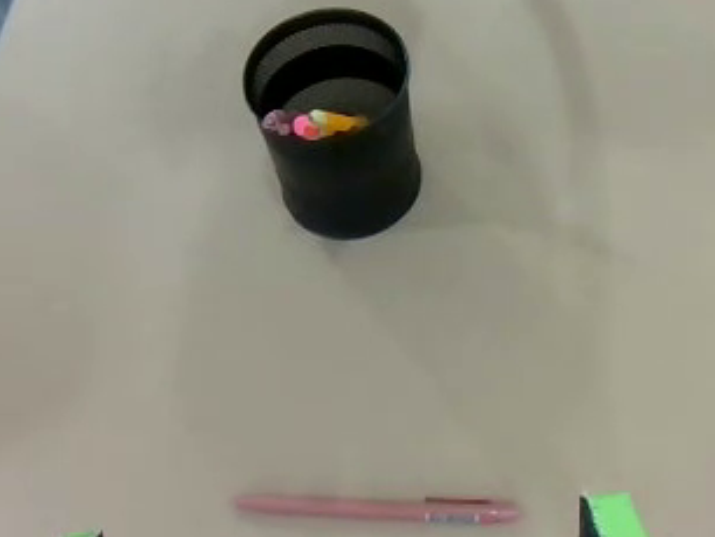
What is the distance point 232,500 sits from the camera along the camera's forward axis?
422 mm

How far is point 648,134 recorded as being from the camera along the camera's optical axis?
0.49 meters

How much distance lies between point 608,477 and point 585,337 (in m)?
0.08

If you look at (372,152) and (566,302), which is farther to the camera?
(566,302)

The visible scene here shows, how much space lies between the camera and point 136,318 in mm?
475

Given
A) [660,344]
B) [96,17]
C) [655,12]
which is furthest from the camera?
[96,17]

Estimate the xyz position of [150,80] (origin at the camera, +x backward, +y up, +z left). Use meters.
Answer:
(-0.551, 0.128, 0.139)

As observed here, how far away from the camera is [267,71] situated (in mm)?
426

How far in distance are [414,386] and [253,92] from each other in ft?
0.56

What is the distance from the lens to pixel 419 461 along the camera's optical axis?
0.42m

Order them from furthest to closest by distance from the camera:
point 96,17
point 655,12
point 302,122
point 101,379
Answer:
point 96,17, point 655,12, point 101,379, point 302,122

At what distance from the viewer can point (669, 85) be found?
0.50m

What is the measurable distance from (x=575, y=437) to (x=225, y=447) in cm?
18.2

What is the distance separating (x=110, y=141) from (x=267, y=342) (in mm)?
183

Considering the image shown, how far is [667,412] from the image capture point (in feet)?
1.35

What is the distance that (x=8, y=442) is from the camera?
450mm

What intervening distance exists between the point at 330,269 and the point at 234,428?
10.3cm

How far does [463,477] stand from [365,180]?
0.16 meters

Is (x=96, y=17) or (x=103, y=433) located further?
(x=96, y=17)

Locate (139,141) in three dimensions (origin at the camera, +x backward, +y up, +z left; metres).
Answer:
(-0.531, 0.083, 0.140)

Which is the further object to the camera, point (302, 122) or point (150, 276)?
point (150, 276)

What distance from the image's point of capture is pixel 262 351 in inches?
17.96

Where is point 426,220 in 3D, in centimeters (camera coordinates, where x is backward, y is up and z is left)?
(-47.8, 2.7, -3.9)
